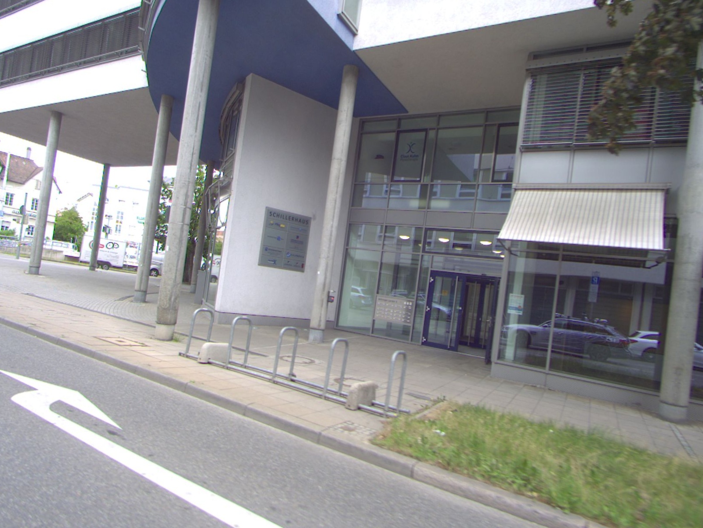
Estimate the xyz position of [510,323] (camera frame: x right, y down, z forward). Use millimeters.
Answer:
(3670, 1319, 10054)

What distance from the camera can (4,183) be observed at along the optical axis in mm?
60095

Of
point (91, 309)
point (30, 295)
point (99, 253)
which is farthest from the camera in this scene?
point (99, 253)

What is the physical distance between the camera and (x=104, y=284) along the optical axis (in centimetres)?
1974

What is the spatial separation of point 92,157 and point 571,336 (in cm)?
2834

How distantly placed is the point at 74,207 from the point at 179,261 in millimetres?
84961

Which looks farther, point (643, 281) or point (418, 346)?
point (643, 281)

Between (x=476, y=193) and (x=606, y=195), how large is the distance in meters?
4.45

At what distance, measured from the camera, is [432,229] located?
13.5 meters

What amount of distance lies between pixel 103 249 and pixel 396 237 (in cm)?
2822

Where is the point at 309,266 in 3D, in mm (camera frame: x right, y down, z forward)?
(-1377, 100, 14070)

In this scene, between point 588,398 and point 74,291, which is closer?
point 588,398

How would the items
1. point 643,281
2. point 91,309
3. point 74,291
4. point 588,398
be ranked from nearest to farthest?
1. point 588,398
2. point 91,309
3. point 74,291
4. point 643,281

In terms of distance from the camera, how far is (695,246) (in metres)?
7.57

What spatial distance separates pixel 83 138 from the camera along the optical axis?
74.2 ft

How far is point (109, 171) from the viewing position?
28.5 m

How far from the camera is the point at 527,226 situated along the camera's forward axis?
8.53 m

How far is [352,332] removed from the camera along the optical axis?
47.0 feet

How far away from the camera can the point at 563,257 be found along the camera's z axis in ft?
30.1

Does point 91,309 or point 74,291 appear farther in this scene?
point 74,291

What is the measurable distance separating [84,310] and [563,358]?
12.5 metres

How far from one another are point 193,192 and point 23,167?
72.9m

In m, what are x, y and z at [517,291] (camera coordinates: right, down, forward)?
(3.83, 0.60, 10.08)
